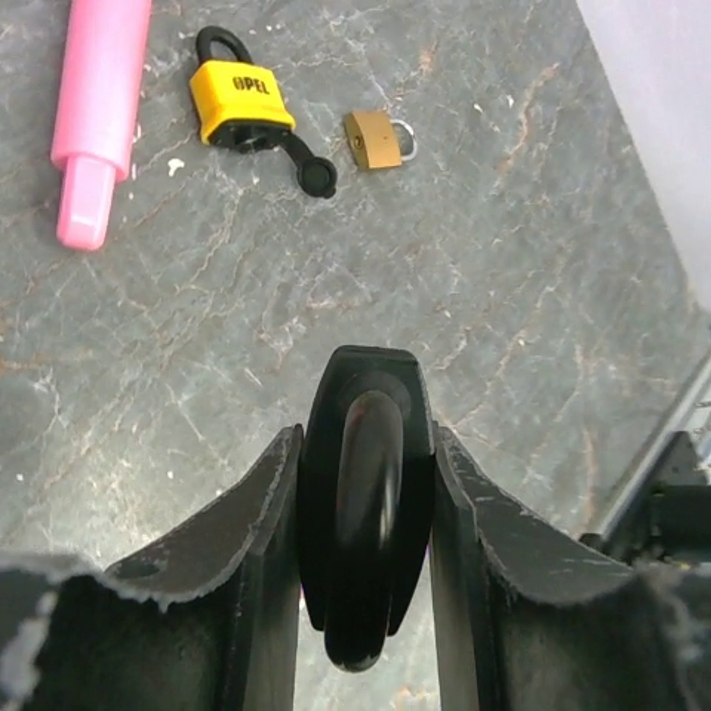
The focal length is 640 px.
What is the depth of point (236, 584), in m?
0.06
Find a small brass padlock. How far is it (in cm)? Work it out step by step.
Position in the image: (374, 129)
Edge pixels: (379, 111), (379, 168)
Span in pixels = 168 - 111 = 57 px
Real span ~ 3.8 cm
Depth = focal length * real span / span in pixels = 640 * 3.8 / 57 = 42.7 cm
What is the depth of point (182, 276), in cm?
31.9
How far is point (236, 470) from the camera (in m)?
0.32
